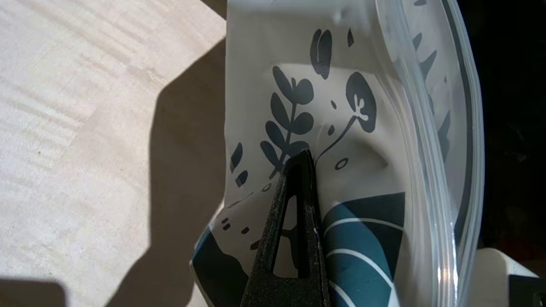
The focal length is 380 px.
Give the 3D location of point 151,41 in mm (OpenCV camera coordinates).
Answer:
(-86, -78, 273)

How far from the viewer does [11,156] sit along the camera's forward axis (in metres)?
0.200

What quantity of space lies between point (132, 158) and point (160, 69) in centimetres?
7.1

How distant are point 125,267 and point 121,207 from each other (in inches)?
1.37

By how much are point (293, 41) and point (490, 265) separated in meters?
0.257

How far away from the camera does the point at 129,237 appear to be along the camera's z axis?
21.9cm

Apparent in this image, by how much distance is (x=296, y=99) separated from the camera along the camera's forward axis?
13.3cm

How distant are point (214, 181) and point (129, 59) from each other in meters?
0.100

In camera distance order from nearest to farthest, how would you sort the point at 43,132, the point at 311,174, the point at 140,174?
the point at 311,174 → the point at 43,132 → the point at 140,174

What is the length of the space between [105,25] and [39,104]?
2.90 inches

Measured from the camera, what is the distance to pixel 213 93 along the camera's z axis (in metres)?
0.289

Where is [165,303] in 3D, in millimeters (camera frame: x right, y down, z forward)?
(-62, 88, 217)

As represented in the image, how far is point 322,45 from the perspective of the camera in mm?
121

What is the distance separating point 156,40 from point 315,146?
0.647 feet

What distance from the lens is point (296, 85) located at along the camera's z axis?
0.133m

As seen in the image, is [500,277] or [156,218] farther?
[500,277]

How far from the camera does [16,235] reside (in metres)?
0.189

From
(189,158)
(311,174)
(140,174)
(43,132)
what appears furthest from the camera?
(189,158)

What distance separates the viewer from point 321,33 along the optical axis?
121 millimetres

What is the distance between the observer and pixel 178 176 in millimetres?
250

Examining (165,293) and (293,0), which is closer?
(293,0)

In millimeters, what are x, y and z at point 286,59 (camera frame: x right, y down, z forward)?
(5, -33, 136)
